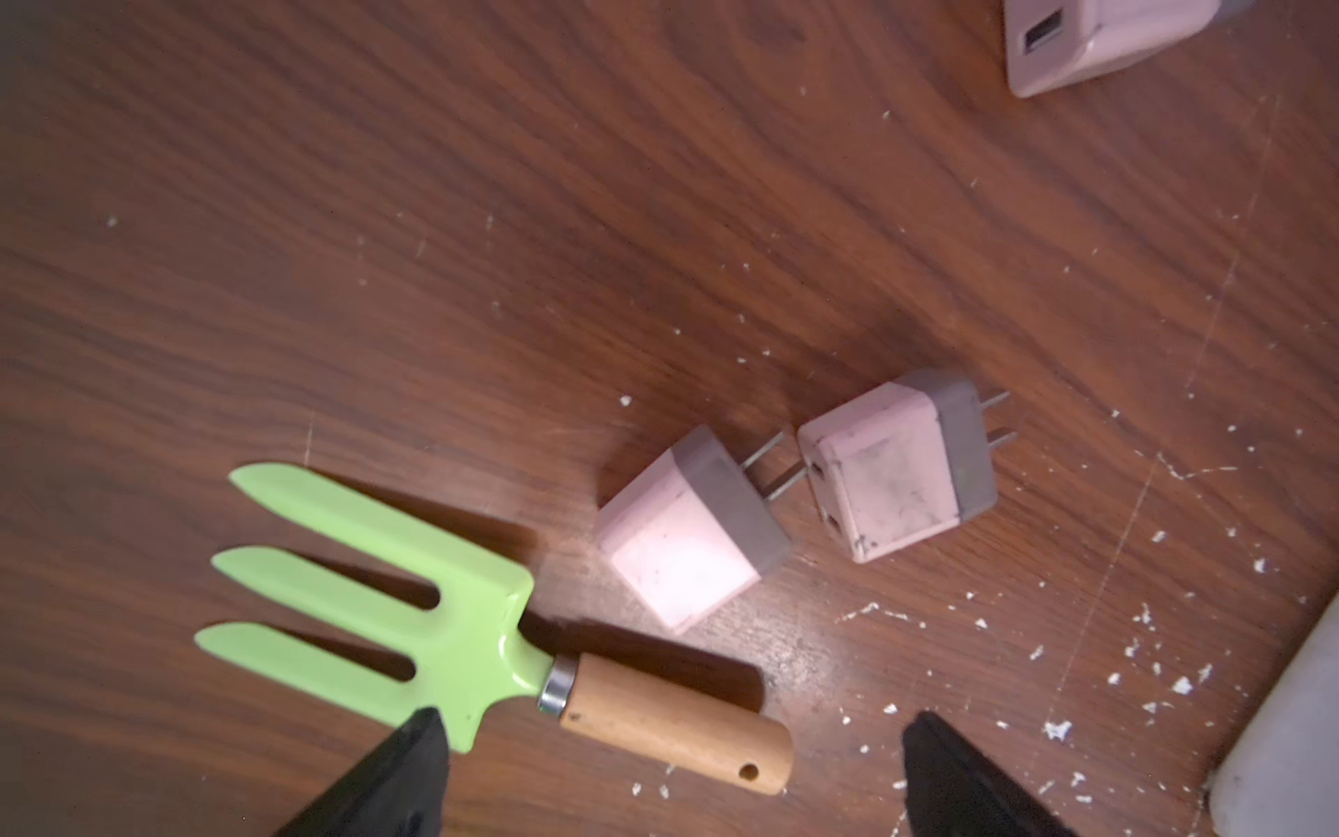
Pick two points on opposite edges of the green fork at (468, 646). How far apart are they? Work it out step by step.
Physical span ≈ 18.8 cm
Edge pixels: (228, 550), (788, 774)
Span in the image = sqrt((788 - 228)^2 + (774 - 550)^2) = 603 px
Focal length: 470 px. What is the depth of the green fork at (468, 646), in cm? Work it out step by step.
Depth = focal length * physical span / span in the image = 470 * 18.8 / 603 = 14.7 cm
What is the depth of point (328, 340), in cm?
12.9
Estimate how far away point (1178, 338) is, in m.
0.163
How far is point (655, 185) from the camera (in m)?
0.130
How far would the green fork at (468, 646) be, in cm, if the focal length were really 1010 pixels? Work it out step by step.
Depth = focal length * physical span / span in the image = 1010 * 18.8 / 603 = 31.5 cm
